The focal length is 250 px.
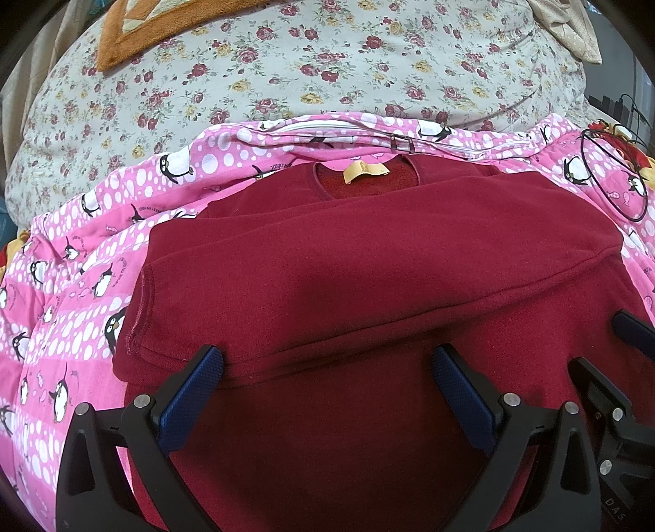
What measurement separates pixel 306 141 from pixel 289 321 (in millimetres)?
216

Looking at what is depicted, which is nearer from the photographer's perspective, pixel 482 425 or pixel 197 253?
pixel 482 425

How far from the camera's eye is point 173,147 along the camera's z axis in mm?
259

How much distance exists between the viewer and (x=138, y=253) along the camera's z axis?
21.4cm

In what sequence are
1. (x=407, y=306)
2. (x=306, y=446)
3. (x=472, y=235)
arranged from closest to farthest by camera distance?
(x=306, y=446)
(x=407, y=306)
(x=472, y=235)

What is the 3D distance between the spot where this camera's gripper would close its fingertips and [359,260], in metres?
0.046

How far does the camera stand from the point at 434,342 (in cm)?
10.5

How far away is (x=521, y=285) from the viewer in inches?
4.05

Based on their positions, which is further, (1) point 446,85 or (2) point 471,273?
(1) point 446,85

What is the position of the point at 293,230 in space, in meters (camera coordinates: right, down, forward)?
(-0.021, -0.028, 0.155)

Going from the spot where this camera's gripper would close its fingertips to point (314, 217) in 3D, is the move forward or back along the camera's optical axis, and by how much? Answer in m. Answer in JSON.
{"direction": "forward", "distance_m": 0.032}

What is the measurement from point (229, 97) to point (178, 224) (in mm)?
204

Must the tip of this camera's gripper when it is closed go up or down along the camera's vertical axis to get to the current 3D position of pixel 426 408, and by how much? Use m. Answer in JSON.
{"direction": "down", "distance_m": 0.020}

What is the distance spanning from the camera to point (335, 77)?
0.826 ft

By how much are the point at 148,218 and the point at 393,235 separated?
300mm

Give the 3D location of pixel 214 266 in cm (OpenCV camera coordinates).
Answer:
(-6.9, -0.5, 14.2)

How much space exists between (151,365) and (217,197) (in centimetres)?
21.3

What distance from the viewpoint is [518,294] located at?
102mm

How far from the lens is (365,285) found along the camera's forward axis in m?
0.121

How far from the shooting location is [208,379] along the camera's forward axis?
0.092 meters

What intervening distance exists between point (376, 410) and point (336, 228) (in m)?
0.104

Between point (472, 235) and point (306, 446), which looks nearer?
point (306, 446)

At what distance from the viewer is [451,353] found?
9.2 centimetres

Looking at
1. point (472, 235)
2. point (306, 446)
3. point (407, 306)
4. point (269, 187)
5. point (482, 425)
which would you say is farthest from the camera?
point (269, 187)

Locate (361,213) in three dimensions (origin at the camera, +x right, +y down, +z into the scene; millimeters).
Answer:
(22, -41, 163)

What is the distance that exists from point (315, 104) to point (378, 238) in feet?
0.722

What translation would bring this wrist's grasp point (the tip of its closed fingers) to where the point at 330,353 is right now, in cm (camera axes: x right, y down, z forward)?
(0.1, -0.2, -2.9)
